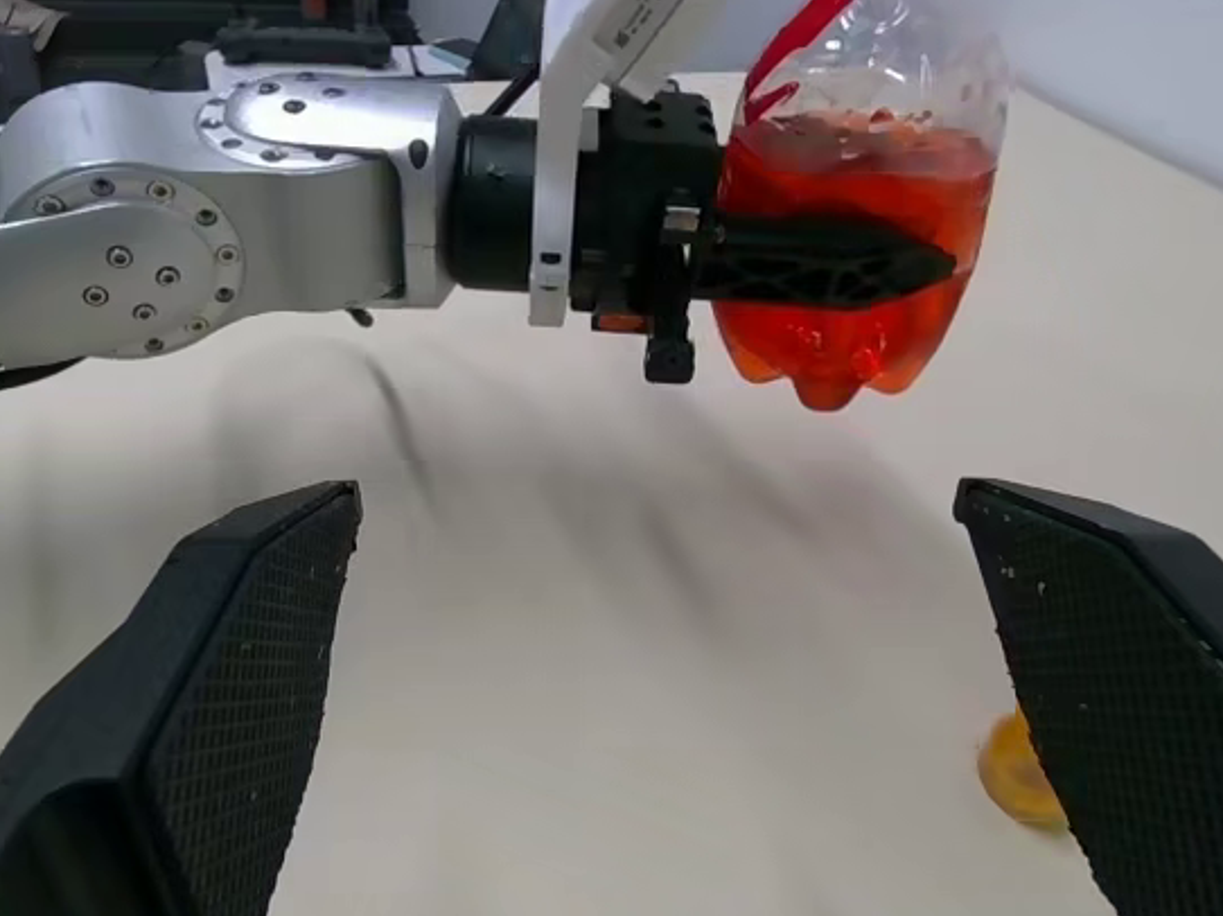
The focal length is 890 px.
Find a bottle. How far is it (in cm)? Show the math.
Pixel: (876, 102)
Endpoints: (739, 116), (996, 165)
Apparent size = √((996 − 739)² + (165 − 116)²) = 262 px
True size ≈ 7.0 cm
Depth = focal length × true size / apparent size = 890 × 7.0 / 262 = 23.8 cm
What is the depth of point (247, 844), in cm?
7.1
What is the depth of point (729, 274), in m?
0.248
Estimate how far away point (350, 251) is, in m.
0.243
